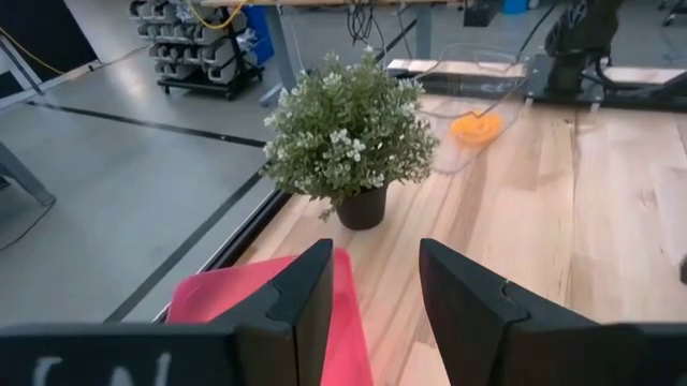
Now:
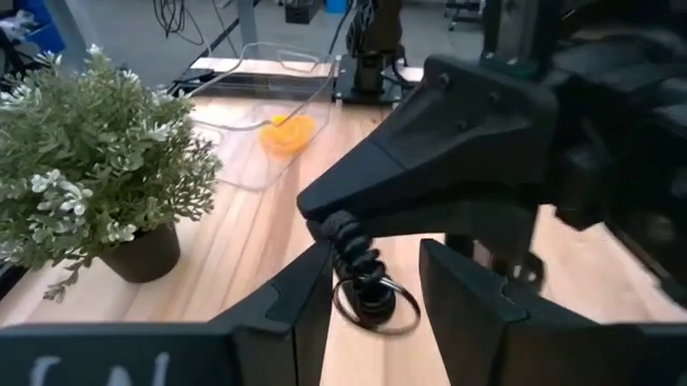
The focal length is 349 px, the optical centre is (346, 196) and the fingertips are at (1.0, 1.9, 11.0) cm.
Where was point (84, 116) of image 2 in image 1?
[358, 95]
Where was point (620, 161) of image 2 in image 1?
out of view
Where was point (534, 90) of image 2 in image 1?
out of view
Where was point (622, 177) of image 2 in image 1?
out of view
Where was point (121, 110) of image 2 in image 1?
[378, 93]
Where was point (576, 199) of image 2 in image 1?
out of view
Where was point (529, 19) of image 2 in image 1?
out of view
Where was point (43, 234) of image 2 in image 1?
[329, 172]
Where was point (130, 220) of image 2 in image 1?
[380, 171]
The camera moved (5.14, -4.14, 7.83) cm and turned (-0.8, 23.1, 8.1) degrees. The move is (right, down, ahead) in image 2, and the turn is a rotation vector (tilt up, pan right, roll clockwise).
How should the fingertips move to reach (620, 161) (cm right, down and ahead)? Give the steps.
Same point in image 1: out of view, so can't triangulate
Estimated depth ~ 11.5 cm
Right of the camera ~ 9.2 cm
Down from the camera ~ -1.2 cm
Offset = (right, down, depth) - fingertips = (9.2, -1.2, 11.5) - (1.0, 1.9, 11.0) = (8.2, -3.1, 0.5) cm
Between the fingers? no
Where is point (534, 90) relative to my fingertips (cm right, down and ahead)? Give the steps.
Same point in image 1: out of view, so can't triangulate
Estimated depth ~ 10.1 cm
Right of the camera = (x - centre x) * depth / focal length = (534 - 346) * 10.1 / 349 = 5.4 cm
Down from the camera = (y - centre y) * depth / focal length = (90 - 196) * 10.1 / 349 = -3.1 cm
Offset = (right, down, depth) - fingertips = (5.4, -3.1, 10.1) - (1.0, 1.9, 11.0) = (4.4, -5.0, -0.9) cm
Between the fingers? no
